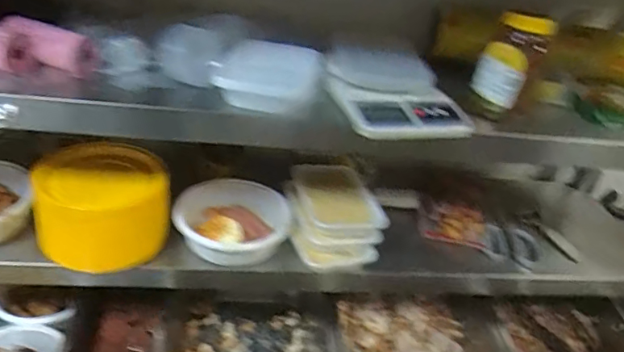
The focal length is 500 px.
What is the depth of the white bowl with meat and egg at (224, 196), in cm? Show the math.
Edges: (171, 220), (291, 220)
True size ≈ 18.2 cm
Apparent size = 291 - 171 = 120 px
Depth = focal length · true size / apparent size = 500 · 18.2 / 120 = 75.8 cm
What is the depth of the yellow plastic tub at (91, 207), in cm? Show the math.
Edges: (32, 207), (170, 207)
True size ≈ 19.7 cm
Apparent size = 170 - 32 = 138 px
Depth = focal length · true size / apparent size = 500 · 19.7 / 138 = 71.4 cm
